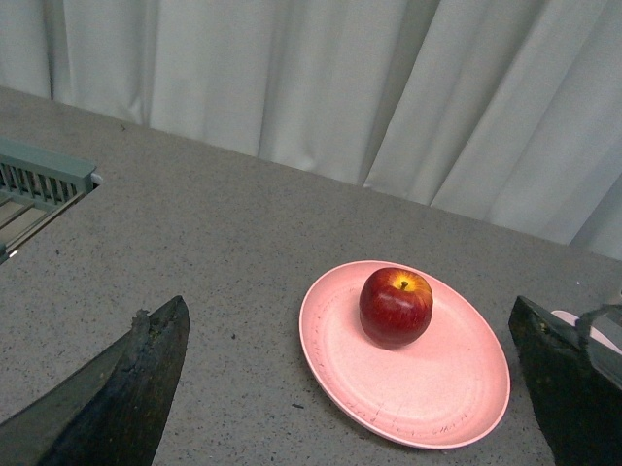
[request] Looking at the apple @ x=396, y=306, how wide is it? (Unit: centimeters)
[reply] Approximately 7.2cm.
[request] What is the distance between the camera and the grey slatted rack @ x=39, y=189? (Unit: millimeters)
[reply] Somewhere near 585mm.
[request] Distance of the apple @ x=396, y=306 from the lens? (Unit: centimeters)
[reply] Estimated at 37.6cm.
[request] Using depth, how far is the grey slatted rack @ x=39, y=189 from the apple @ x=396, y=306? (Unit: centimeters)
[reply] approx 55.6cm
